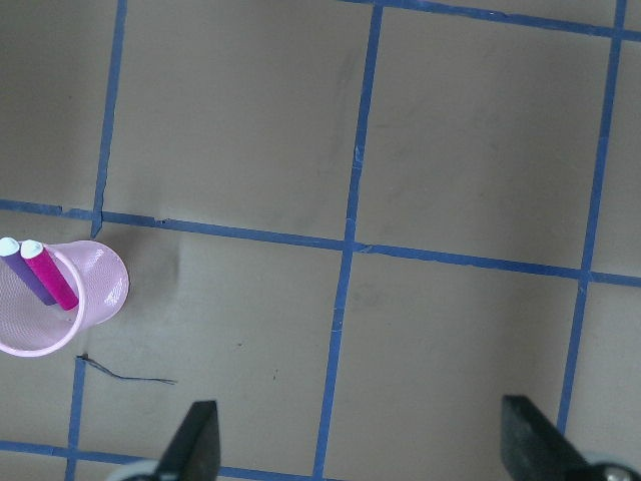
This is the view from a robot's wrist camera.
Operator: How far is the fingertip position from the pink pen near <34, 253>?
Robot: 288 mm
